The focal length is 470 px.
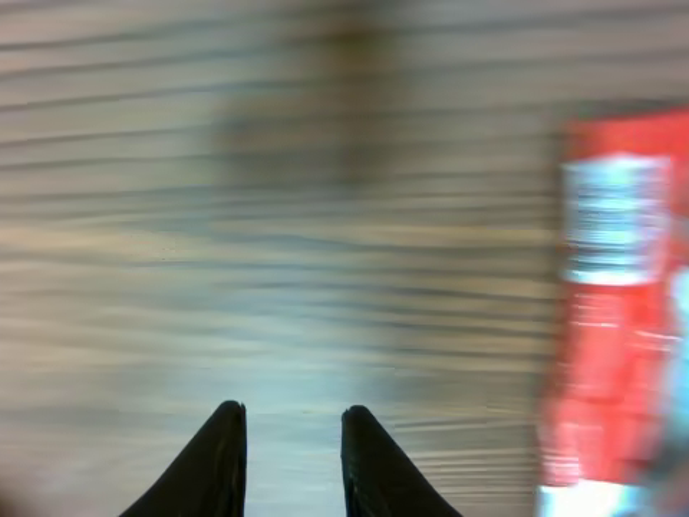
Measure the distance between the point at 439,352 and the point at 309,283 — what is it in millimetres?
48

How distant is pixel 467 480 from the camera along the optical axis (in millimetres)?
179

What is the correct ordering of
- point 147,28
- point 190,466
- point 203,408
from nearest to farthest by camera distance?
point 190,466, point 147,28, point 203,408

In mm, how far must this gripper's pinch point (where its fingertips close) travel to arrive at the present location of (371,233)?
57

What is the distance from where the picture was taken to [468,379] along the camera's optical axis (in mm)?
156

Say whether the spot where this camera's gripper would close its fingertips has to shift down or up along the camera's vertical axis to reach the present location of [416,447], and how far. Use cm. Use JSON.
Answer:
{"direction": "down", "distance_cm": 3.3}

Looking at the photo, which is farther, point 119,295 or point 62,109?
point 119,295

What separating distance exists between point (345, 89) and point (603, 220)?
72mm

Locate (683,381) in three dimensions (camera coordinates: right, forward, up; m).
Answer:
(0.091, 0.134, -0.033)

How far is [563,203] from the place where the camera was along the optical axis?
0.129 meters

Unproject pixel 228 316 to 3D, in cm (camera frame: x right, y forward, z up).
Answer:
(-3.6, 14.1, -1.8)

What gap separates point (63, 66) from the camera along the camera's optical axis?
105 millimetres

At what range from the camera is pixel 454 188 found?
0.125 meters

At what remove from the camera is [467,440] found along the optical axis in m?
0.169

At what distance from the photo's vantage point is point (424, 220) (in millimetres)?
129

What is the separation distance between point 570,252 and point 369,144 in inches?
2.55

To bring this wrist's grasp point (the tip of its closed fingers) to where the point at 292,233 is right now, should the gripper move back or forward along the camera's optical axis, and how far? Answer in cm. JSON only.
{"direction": "forward", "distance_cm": 3.4}

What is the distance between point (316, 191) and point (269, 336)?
0.050 meters

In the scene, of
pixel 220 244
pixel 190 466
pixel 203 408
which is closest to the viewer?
pixel 190 466

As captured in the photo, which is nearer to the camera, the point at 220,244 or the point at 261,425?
the point at 220,244

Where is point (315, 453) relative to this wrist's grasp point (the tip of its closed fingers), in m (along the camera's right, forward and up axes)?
(-0.001, 0.076, -0.037)

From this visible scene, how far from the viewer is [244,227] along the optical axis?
0.127m

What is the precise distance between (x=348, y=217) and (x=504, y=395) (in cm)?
8.3

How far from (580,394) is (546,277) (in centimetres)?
3.6

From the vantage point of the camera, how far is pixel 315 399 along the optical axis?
15.8 centimetres

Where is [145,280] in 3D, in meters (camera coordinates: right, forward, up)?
(-0.059, 0.134, -0.007)

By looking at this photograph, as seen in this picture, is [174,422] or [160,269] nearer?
[160,269]
